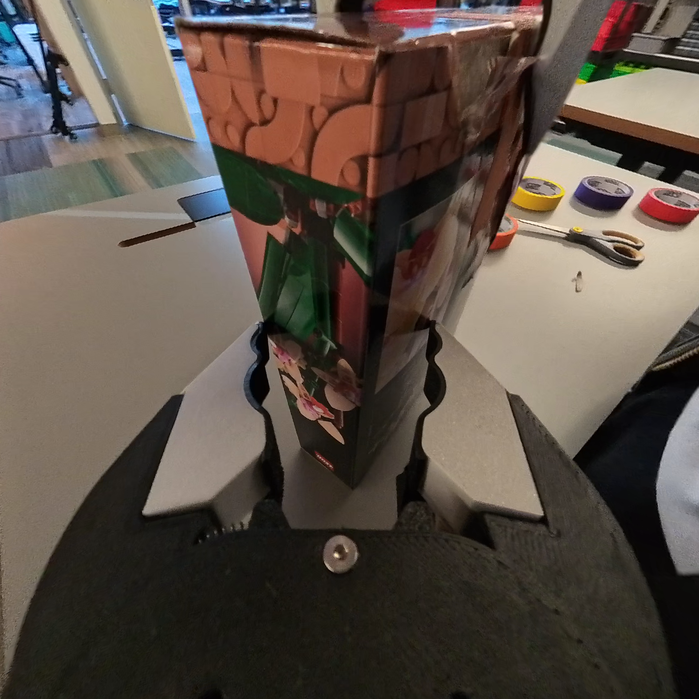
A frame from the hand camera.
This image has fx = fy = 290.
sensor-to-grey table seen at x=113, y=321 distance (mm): 355
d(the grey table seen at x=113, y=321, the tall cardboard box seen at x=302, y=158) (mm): 398
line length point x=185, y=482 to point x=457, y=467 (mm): 62
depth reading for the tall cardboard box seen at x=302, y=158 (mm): 68
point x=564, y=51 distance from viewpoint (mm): 89
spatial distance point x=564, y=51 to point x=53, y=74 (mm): 4038
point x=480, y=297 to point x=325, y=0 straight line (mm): 358
